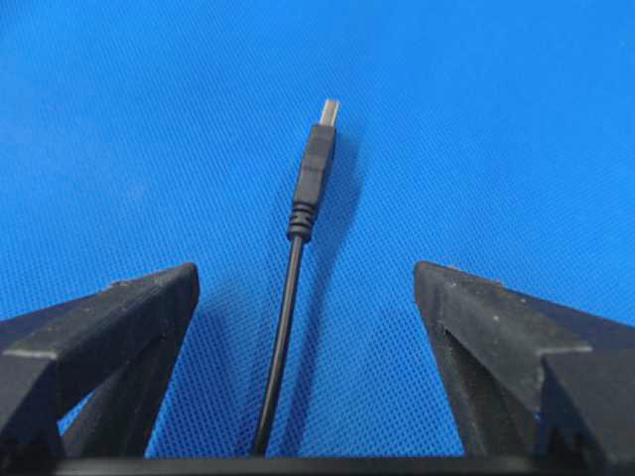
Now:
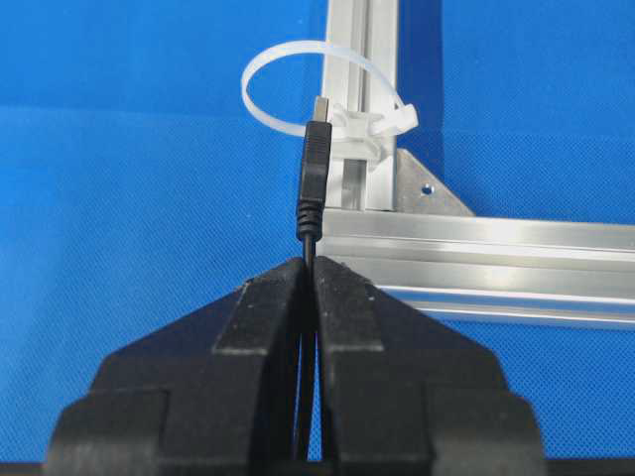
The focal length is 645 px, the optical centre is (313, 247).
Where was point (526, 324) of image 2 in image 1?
out of view
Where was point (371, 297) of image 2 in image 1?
on the gripper
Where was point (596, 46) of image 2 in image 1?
out of view
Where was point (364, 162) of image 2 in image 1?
out of view
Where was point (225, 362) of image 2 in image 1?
on the gripper
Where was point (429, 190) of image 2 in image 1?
out of view
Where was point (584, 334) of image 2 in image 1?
out of view
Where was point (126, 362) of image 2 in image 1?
on the gripper
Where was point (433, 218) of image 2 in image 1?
out of view
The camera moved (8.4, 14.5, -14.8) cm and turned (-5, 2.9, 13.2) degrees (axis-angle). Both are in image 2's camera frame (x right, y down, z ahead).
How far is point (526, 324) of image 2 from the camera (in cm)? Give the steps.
In image 1: out of view, so can't triangulate
Estimated depth ≈ 23.0 cm
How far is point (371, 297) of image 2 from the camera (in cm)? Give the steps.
In image 1: it moves with the camera, so can't triangulate
Estimated depth ≈ 11.0 cm
